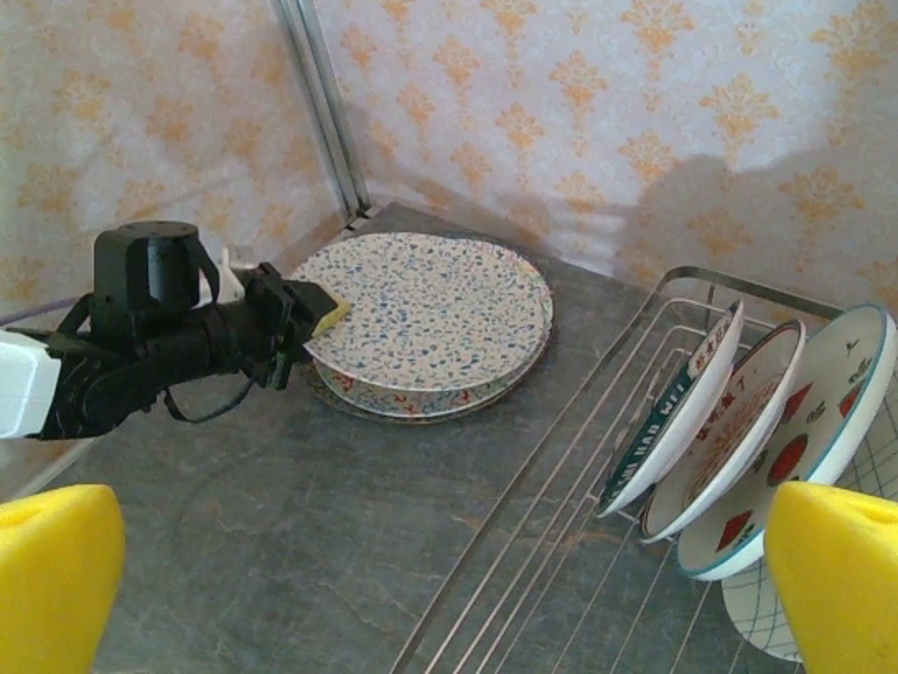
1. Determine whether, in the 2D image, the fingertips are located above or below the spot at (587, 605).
Above.
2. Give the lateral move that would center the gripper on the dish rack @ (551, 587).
8.0 cm right.
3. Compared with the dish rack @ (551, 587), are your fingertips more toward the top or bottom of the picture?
Top.
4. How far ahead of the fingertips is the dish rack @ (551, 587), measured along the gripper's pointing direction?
Around 25.3 cm.
